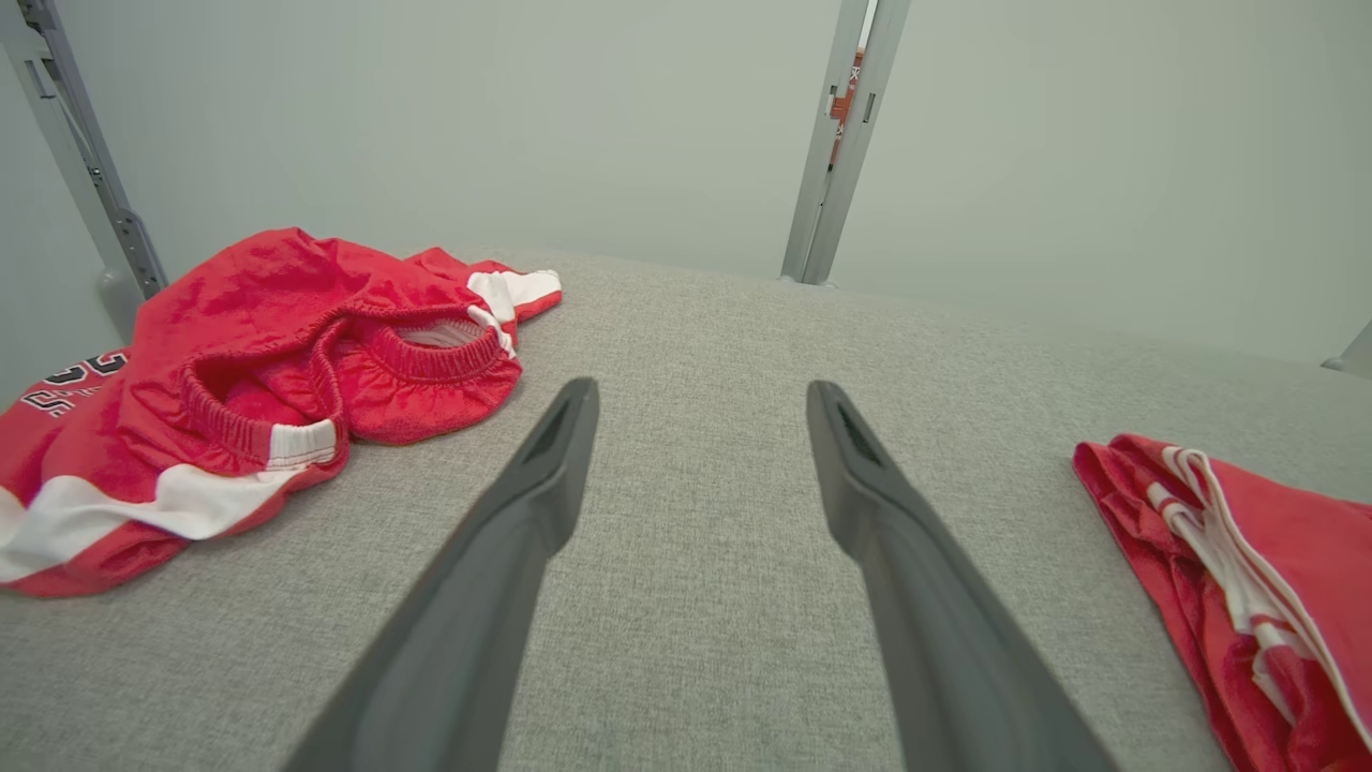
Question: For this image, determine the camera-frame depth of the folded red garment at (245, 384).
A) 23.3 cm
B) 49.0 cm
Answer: A

